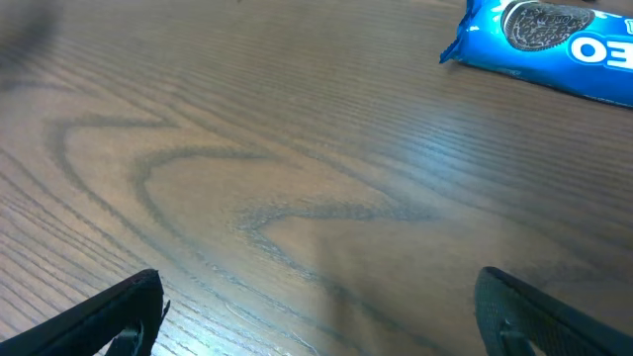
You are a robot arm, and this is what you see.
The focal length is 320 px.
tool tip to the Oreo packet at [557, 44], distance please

20.1 cm

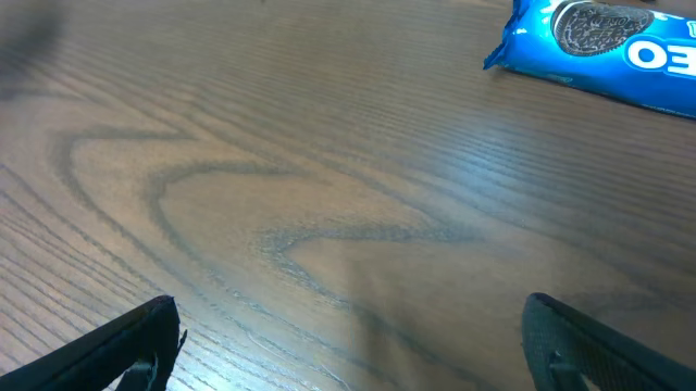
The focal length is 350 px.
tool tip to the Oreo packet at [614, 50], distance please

20.1 cm

